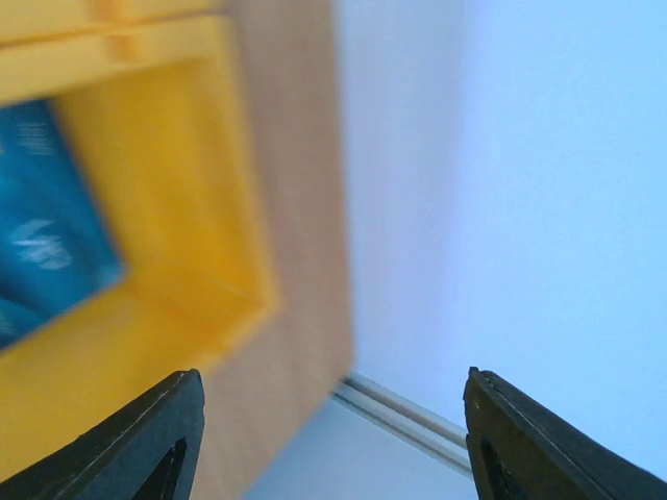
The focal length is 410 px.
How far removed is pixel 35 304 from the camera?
0.17m

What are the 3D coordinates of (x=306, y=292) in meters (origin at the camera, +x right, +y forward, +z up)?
(-0.020, 0.350, -0.038)

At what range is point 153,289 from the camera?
18.7 cm

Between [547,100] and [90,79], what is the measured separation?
0.749 feet

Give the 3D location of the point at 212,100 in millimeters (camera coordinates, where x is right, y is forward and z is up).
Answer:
(-39, 135, 48)

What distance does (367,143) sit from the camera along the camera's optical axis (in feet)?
1.04

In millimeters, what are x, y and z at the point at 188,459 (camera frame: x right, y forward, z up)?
(-30, 85, -45)

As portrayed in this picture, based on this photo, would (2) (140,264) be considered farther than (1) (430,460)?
No

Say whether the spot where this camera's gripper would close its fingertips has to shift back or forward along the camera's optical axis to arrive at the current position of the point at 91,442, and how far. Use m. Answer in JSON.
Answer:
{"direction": "back", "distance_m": 0.035}

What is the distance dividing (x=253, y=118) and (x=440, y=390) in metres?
0.31

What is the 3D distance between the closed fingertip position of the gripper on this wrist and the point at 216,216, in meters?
0.09

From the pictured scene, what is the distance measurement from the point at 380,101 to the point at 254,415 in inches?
10.46

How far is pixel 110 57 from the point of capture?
103mm

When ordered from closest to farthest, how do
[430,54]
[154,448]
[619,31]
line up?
[154,448] < [619,31] < [430,54]

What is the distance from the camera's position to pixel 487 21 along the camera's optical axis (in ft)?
0.75

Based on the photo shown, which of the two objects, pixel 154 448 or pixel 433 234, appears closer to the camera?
pixel 154 448

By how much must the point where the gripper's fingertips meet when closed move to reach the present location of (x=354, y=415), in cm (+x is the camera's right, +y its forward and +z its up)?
(2.6, 35.3, -15.1)

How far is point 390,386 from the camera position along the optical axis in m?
0.45

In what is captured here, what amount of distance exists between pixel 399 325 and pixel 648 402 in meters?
0.19

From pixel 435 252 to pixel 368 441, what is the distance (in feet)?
0.73

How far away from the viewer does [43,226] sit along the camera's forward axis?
0.16 m

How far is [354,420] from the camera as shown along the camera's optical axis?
442 mm

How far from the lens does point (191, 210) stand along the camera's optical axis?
16.6 cm

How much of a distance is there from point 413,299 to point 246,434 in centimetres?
18.1

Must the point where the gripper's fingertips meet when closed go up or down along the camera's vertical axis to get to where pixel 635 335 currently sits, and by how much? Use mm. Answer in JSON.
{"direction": "down", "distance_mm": 24}

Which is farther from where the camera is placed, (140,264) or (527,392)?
(527,392)

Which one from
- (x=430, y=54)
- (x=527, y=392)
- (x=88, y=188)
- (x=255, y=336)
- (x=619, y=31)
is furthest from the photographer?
(x=527, y=392)
